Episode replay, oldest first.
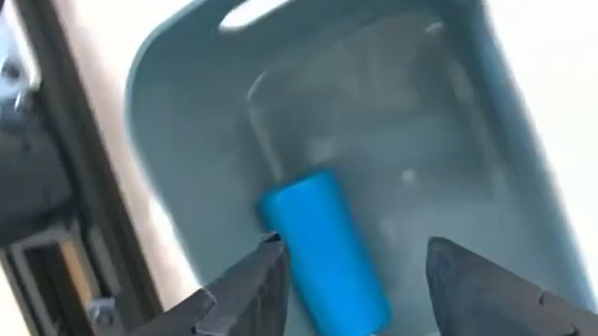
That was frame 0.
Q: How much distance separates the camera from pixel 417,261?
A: about 15.9 centimetres
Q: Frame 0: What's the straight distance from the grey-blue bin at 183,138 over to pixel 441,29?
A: about 9.3 centimetres
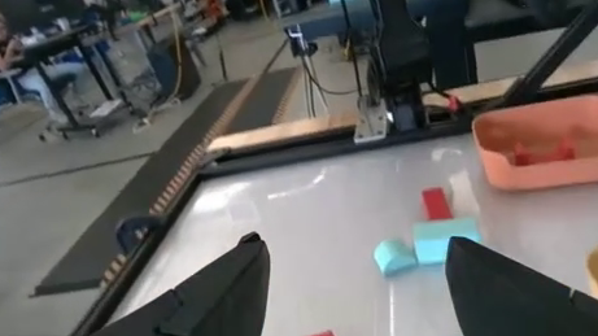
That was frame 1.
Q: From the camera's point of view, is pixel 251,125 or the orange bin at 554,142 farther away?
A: pixel 251,125
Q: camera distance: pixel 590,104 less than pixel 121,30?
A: yes
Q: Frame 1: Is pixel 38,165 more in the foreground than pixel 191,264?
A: no
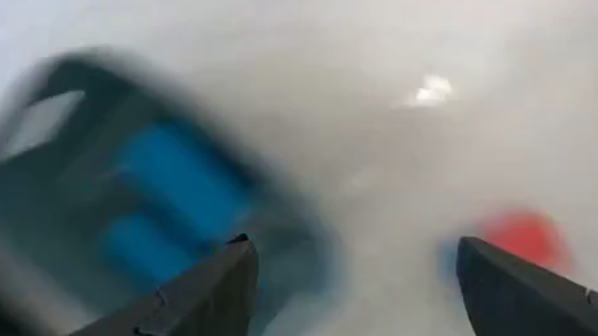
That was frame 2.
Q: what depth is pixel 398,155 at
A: about 22.4 centimetres
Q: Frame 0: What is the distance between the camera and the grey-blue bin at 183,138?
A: about 13.1 centimetres
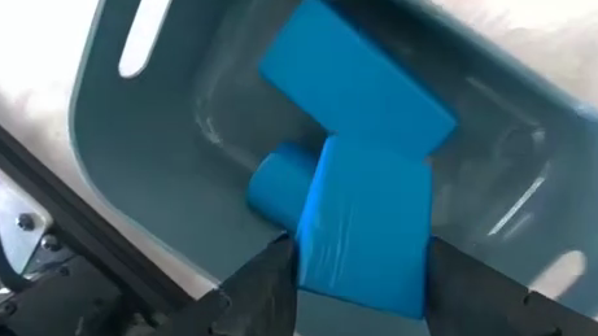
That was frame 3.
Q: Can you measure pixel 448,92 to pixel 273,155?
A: about 6.9 centimetres
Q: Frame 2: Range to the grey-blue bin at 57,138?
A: about 20.4 centimetres
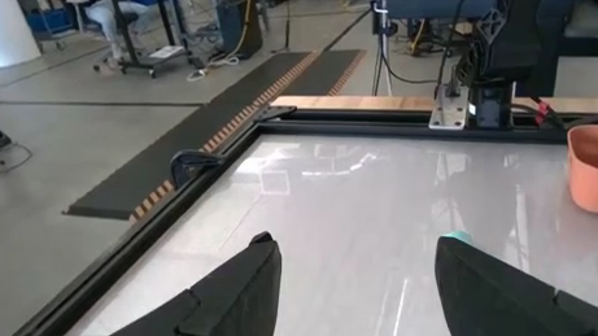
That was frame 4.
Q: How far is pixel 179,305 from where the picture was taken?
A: about 6.9 centimetres
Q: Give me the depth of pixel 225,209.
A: about 52.3 centimetres
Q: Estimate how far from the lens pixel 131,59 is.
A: about 408.3 centimetres
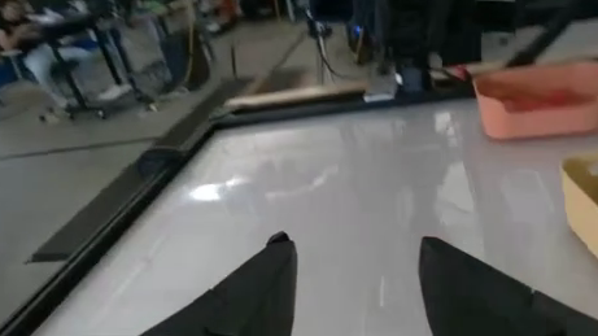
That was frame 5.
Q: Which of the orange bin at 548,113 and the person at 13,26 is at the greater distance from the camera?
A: the person
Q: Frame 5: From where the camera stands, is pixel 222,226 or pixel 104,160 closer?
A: pixel 222,226
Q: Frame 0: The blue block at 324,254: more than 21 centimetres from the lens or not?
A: no
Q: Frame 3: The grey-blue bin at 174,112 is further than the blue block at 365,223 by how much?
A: about 6.5 centimetres
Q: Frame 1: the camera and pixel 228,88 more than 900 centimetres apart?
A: no
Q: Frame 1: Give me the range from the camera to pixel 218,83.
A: about 418.9 centimetres
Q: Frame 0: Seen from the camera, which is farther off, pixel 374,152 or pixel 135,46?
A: pixel 135,46
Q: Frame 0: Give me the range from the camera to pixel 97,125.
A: about 19.5 centimetres
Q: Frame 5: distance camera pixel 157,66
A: about 435.7 centimetres
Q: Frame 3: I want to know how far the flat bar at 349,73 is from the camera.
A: about 12.9 centimetres
